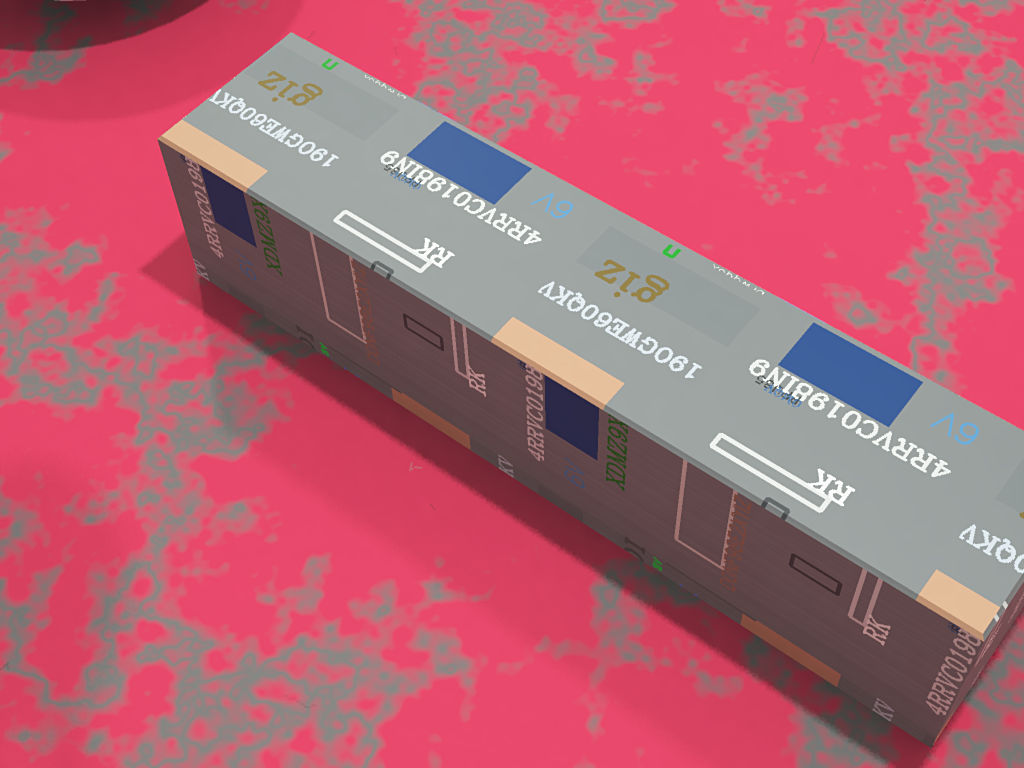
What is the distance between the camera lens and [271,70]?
0.342 metres

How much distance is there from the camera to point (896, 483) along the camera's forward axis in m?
0.274

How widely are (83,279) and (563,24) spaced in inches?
5.81

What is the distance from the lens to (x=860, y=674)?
0.291m

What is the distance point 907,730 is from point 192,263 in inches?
7.78

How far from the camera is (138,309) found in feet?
1.192

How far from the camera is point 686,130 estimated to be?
39.3 centimetres

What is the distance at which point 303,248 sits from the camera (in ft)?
1.055

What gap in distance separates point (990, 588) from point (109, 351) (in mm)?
205

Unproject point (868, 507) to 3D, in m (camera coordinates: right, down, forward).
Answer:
(0.063, 0.022, 0.271)

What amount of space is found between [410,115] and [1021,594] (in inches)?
6.31

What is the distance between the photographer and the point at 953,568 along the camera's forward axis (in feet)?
0.864

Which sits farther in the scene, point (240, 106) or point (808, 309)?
point (808, 309)

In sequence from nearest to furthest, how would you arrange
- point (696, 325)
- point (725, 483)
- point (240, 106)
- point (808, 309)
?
1. point (725, 483)
2. point (696, 325)
3. point (240, 106)
4. point (808, 309)

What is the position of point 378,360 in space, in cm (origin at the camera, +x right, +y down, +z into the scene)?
(-2.9, -0.5, 33.5)

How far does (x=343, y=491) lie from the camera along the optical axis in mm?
331

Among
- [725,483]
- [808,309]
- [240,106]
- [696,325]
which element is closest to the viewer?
[725,483]

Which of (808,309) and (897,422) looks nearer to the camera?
(897,422)

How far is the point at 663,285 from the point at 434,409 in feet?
0.203

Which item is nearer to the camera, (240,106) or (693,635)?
(693,635)

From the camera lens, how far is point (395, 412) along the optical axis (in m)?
0.343

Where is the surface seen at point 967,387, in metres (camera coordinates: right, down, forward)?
(0.103, 0.001, 0.343)

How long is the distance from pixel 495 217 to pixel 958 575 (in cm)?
11.7
